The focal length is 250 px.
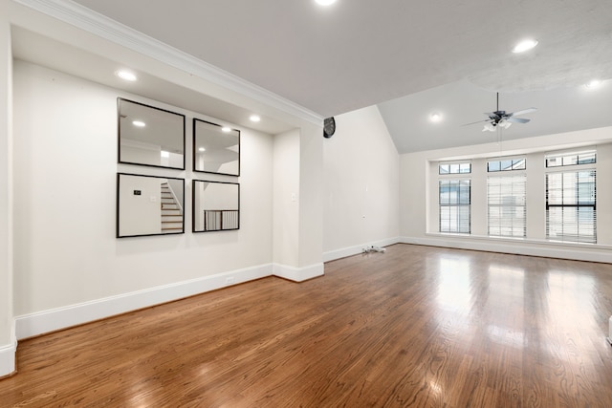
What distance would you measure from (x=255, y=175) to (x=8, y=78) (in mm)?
2662

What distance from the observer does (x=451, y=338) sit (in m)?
2.28

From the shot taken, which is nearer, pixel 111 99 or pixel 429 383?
pixel 429 383

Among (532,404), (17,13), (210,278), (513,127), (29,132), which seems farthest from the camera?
(513,127)

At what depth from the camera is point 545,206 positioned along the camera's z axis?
6.30m

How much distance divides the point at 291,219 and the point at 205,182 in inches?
55.8

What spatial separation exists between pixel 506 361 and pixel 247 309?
2432 millimetres

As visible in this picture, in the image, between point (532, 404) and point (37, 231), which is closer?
point (532, 404)

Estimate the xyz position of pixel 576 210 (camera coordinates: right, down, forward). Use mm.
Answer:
(6447, 160, 5949)

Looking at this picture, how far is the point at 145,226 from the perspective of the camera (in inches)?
111

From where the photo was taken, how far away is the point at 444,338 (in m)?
2.28

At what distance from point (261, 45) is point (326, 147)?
10.4 feet

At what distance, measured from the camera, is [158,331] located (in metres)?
2.36

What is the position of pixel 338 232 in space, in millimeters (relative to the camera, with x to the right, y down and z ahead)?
(729, 653, 5676)

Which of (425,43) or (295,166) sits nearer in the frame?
(425,43)

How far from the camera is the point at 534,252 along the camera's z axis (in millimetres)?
6121

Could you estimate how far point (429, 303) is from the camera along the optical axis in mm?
3119

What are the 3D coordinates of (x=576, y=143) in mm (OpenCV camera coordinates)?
(6033, -1345, 5566)

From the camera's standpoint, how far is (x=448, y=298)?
3275 mm

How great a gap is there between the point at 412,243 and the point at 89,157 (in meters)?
8.03

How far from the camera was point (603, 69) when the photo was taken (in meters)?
2.82

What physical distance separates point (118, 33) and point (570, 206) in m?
9.01

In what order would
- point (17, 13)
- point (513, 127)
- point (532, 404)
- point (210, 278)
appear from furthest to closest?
point (513, 127) → point (210, 278) → point (17, 13) → point (532, 404)
